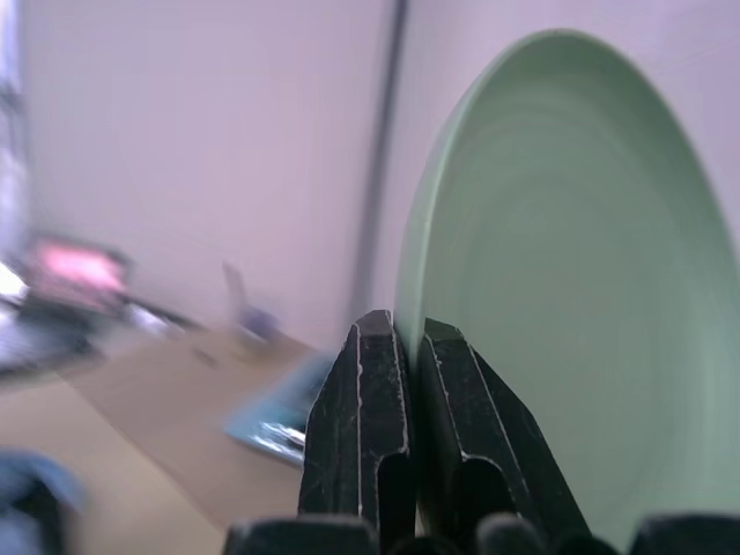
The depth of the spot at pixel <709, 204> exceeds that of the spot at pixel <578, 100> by 3.0 cm.
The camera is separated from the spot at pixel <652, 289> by 17.7 cm.
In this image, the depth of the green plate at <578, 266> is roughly 15.3 cm.
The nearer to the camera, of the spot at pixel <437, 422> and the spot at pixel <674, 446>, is the spot at pixel <437, 422>.
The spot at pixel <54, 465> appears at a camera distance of 48.0 cm.
